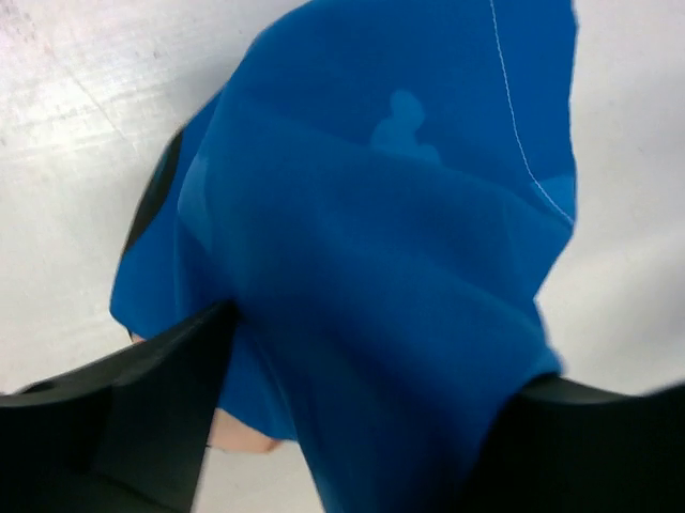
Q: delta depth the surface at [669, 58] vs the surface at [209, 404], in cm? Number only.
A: 11
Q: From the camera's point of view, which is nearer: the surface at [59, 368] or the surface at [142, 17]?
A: surface at [142, 17]
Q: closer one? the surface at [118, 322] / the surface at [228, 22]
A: surface at [228, 22]
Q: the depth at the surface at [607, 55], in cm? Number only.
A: 22
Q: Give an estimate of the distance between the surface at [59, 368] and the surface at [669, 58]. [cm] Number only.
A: 36
